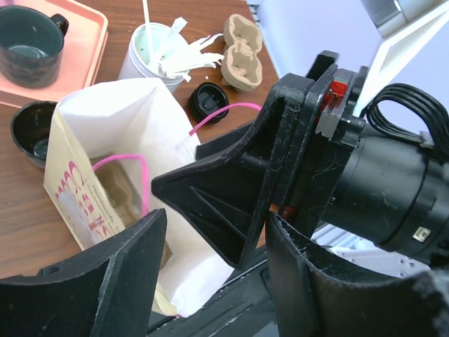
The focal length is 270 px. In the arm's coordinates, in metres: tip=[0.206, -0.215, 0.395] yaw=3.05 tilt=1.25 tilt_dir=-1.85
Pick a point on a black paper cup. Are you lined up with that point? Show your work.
Black paper cup: pixel (31, 133)
Spot straight below the gripper: (201, 220)
Gap right in the image ~ -0.144 m
Gap up in the image ~ 0.173 m
Image right, in the arm's axes = (cos(yaw), sin(yaw)) = (cos(3.05), sin(3.05)) = (-0.996, 0.091)
Image up, in the arm's axes = (-sin(yaw), cos(yaw)) = (-0.091, -0.996)
Move = gap right * image right + gap up * image up = -0.144 * (-0.996, 0.091) + 0.173 * (-0.091, -0.996) = (0.128, -0.185) m
Goal = tip + move = (0.206, -0.215) + (0.128, -0.185) = (0.334, -0.400) m
Distance to move = sqrt(0.128**2 + (-0.185)**2) = 0.225 m
Lined up (within 0.02 m)? 0.225 >= 0.02, so no
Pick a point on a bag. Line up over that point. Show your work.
Bag: pixel (126, 105)
Spot straight below the gripper: (201, 220)
Gap right in the image ~ -0.036 m
Gap up in the image ~ 0.142 m
Image right, in the arm's axes = (cos(yaw), sin(yaw)) = (cos(3.05), sin(3.05)) = (-0.996, 0.091)
Image up, in the arm's axes = (-sin(yaw), cos(yaw)) = (-0.091, -0.996)
Move = gap right * image right + gap up * image up = -0.036 * (-0.996, 0.091) + 0.142 * (-0.091, -0.996) = (0.023, -0.145) m
Goal = tip + move = (0.206, -0.215) + (0.023, -0.145) = (0.229, -0.360) m
Distance to move = sqrt(0.023**2 + (-0.145)**2) = 0.147 m
Lined up to begin with (within 0.02 m)? 0.147 >= 0.02, so no
